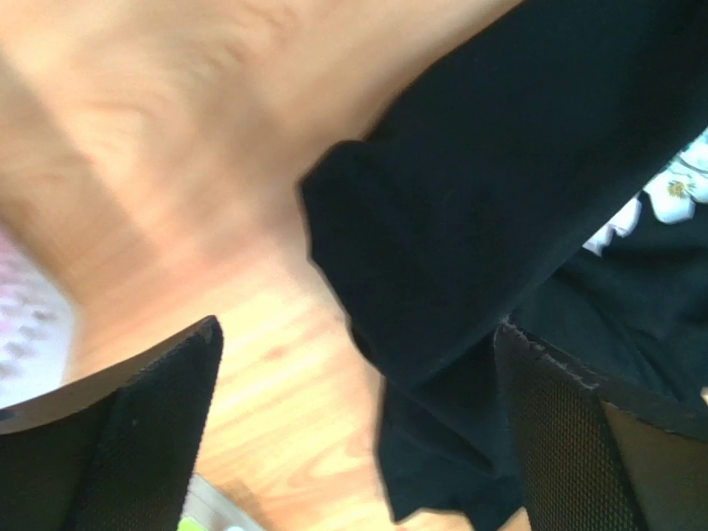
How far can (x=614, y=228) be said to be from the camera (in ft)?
0.72

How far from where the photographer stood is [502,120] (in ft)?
0.58

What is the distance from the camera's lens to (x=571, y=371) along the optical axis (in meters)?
0.10

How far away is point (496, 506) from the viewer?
282 mm

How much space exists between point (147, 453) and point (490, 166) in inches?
5.59

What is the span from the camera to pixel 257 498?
29.3 cm

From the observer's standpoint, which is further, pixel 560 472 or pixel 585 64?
pixel 585 64

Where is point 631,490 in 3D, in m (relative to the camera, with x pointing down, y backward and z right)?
(0.035, -0.073, 0.044)

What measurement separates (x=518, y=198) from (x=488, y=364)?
80mm

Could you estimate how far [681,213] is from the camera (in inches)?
8.67

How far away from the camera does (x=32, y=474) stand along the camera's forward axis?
64 millimetres

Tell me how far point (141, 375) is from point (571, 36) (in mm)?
183

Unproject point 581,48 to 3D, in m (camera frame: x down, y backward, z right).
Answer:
(-0.081, -0.177, 0.085)

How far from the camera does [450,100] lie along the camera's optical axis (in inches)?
7.12

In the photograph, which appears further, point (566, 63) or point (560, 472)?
point (566, 63)

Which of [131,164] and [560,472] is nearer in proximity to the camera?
[560,472]

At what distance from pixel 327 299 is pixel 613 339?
137 mm

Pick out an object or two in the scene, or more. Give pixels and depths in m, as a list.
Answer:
- black sleeve [502,199]: 0.171 m
